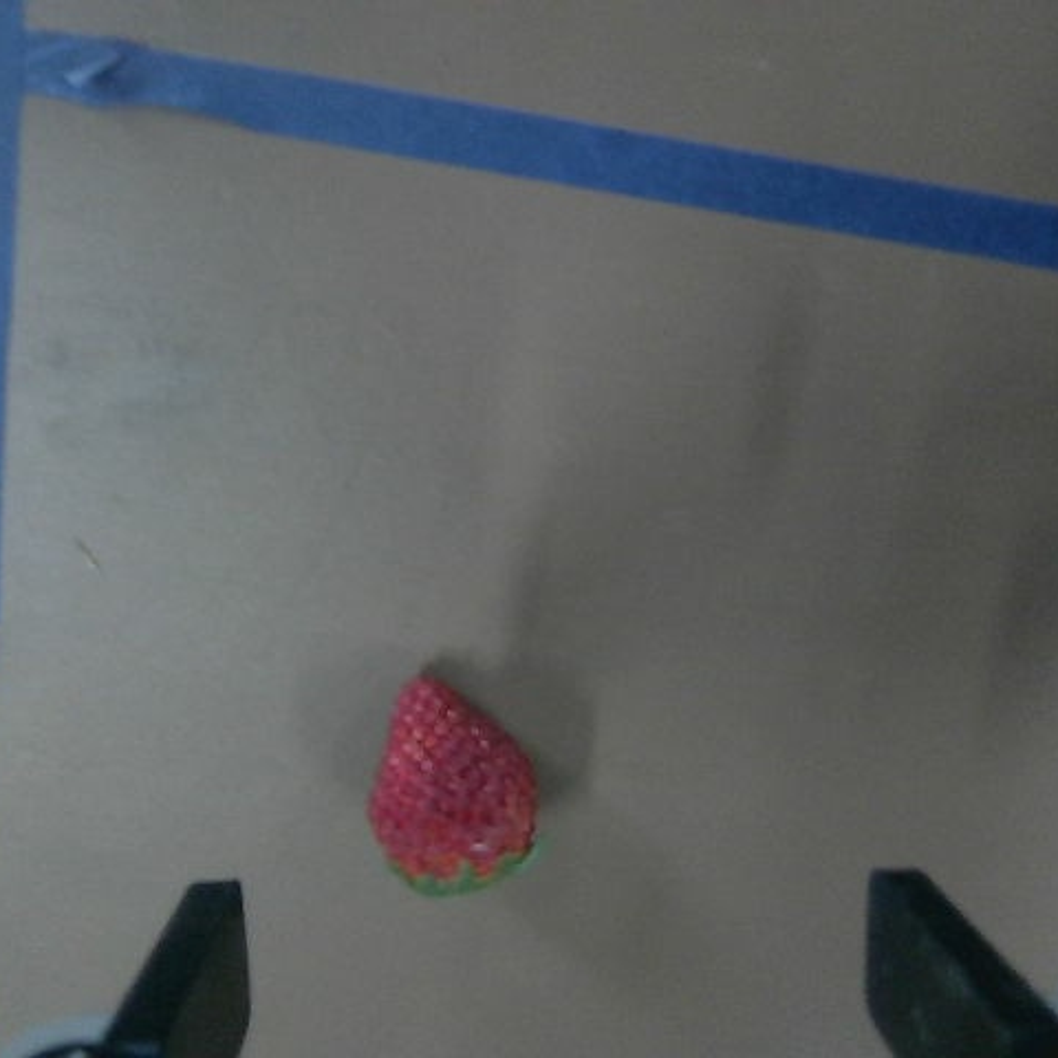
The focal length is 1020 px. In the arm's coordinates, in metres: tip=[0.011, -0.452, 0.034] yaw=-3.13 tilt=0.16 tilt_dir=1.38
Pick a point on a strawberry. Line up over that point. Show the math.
Strawberry: at (452, 805)
Spot straight below the gripper: (545, 808)
Error right in the picture ≈ -0.016 m
Error up in the picture ≈ 0.006 m
Picture right, in the arm's axes = (cos(yaw), sin(yaw)) = (cos(-3.13), sin(-3.13)) = (-1.000, -0.012)
Picture up, in the arm's axes = (-sin(yaw), cos(yaw)) = (0.012, -1.000)
Move = error right · picture right + error up · picture up = -0.016 · (-1.000, -0.012) + 0.006 · (0.012, -1.000) = (0.016, -0.006) m
New position = tip + move = (0.011, -0.452) + (0.016, -0.006) = (0.027, -0.458) m
Length of the move = √(0.016² + (-0.006)²) = 0.017 m
Lined up before moving (within 0.02 m)? 0.017 < 0.02, so yes
